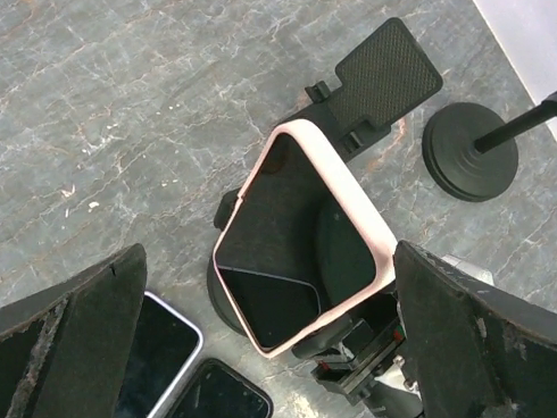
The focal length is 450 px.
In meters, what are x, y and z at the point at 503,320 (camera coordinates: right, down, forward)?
(0.042, 0.021, 0.084)

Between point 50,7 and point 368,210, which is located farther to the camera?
point 50,7

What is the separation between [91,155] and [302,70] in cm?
22.9

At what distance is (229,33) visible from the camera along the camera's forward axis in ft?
1.508

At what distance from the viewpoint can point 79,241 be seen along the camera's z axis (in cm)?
38.7

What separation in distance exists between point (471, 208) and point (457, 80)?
152 mm

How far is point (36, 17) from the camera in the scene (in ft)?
1.370

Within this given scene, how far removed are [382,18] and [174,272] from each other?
364 millimetres

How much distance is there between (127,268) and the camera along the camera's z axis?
0.431 feet

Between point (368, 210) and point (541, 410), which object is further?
point (368, 210)

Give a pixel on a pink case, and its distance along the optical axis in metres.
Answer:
(302, 233), 0.195 metres

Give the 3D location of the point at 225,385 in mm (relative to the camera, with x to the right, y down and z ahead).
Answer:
(-45, 150, 380)

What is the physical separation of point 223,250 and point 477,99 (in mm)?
390

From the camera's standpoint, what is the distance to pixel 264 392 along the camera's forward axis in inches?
15.21

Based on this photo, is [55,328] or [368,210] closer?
[55,328]

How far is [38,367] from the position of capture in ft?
0.270

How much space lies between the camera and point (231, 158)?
43.3 centimetres

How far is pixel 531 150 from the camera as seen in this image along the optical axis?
51.6 cm
